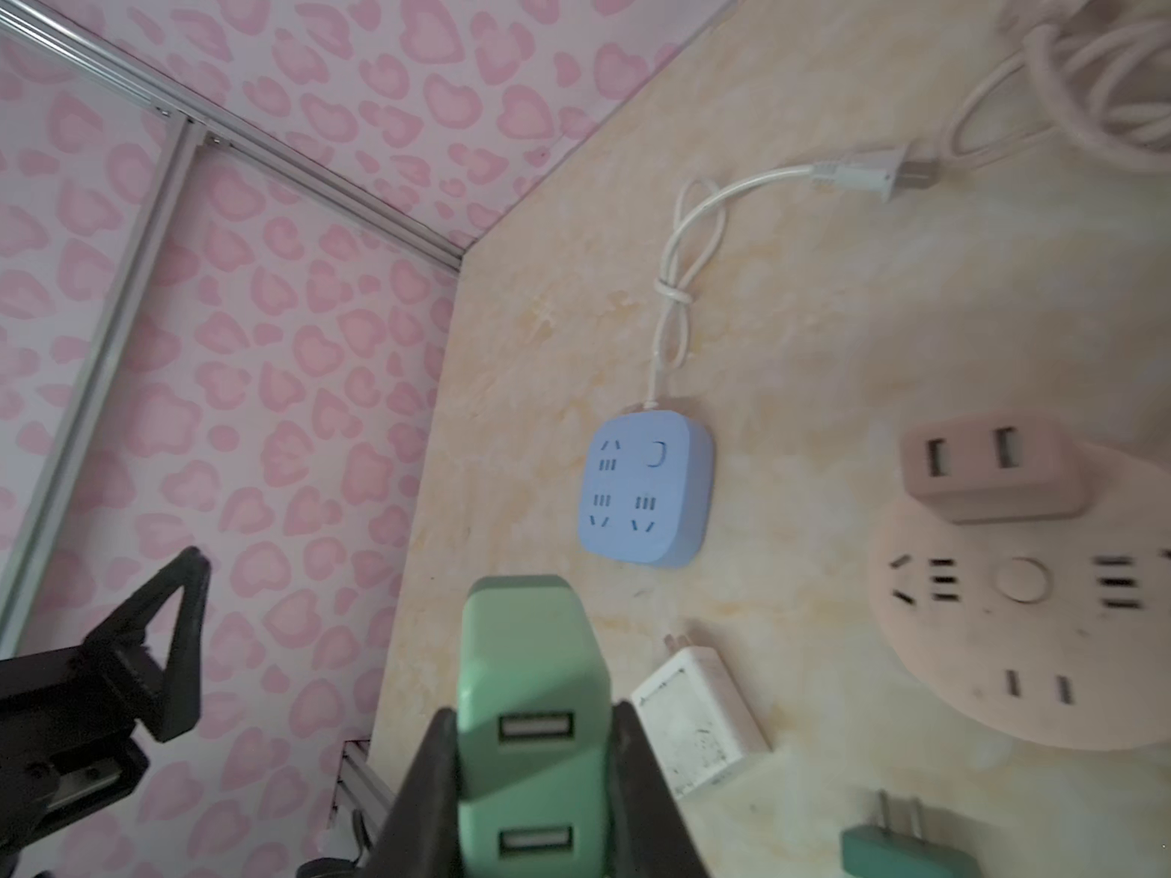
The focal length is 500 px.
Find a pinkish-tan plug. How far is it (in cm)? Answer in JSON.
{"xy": [988, 474], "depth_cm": 16.2}
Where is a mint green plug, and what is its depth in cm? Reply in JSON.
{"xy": [531, 662], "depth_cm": 8.0}
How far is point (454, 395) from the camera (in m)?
0.709
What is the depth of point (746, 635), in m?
0.288
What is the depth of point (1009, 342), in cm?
22.4
